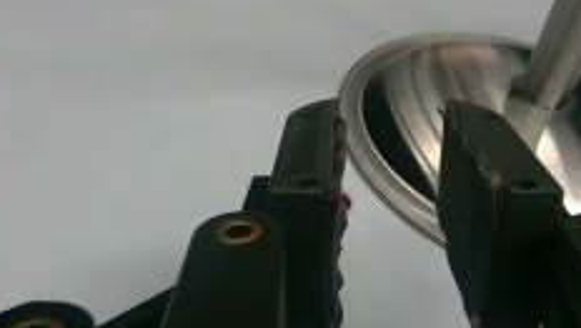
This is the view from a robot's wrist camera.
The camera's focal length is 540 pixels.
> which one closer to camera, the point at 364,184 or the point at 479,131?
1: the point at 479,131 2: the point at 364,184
1: the point at 479,131
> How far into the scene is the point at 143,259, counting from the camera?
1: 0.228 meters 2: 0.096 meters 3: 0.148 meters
3: 0.148 meters
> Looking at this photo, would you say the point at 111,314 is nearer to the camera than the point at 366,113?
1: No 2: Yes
2: Yes
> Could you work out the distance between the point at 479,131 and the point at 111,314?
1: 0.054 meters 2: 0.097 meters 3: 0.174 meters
2: 0.097 meters
